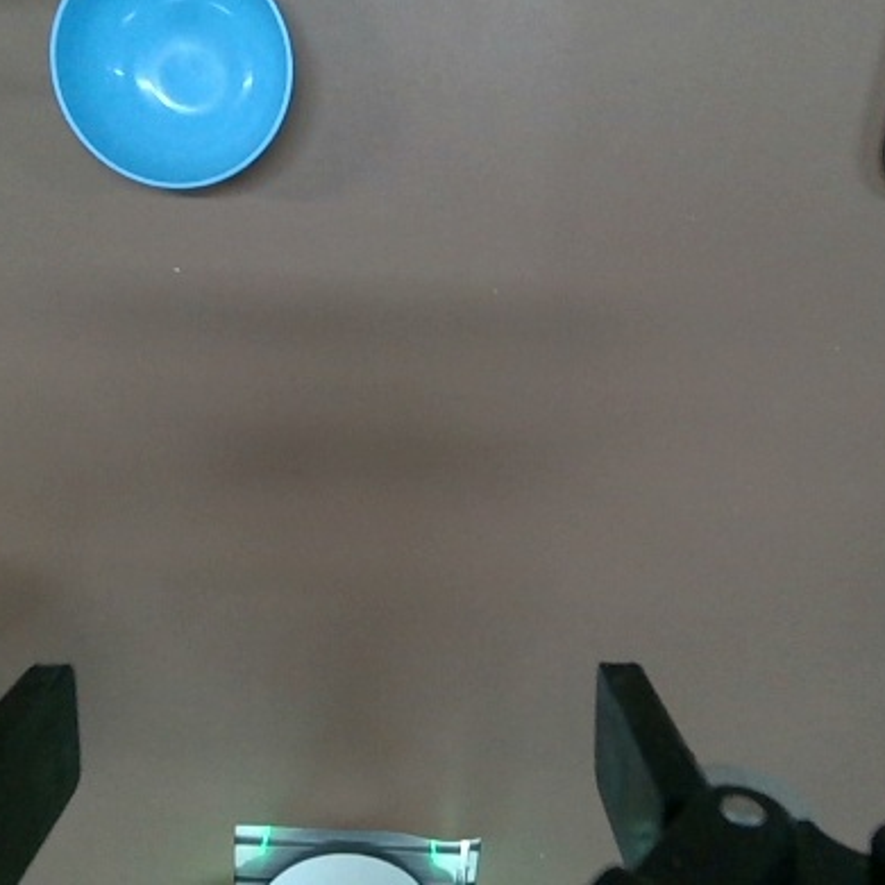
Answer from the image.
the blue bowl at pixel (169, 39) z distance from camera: 20.3 in
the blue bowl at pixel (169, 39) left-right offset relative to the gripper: Left: 4.8 in
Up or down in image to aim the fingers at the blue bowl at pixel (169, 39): Up
